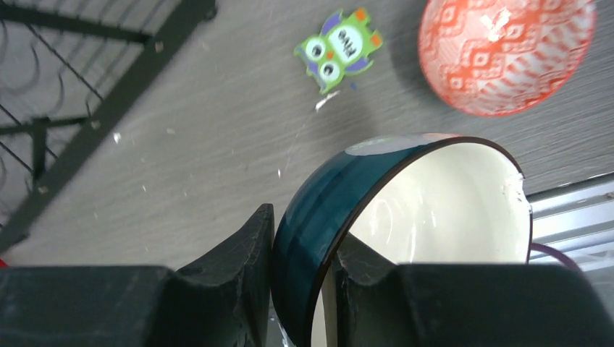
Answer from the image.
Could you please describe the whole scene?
A dark gripper at the bottom of the view is at a dark teal bowl with a cream interior, tilted above a grey wood-grain surface. A red bowl with a pale pattern and a small, colorful toy-like object with big eyes lie on the surface beyond it. A black wire rack is at the left, and a shiny metallic strip is partly visible at the right.
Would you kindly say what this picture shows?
It shows a robot-style gripper at a tilted teal bowl over a wood-grain surface, with a red patterned bowl, a small colorful object and a black wire rack nearby.
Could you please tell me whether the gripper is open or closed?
Mostly closed, around the bowl's rim.
how far away is the red patterned bowl near <507, 50> from the camera in this shot
0.257 meters
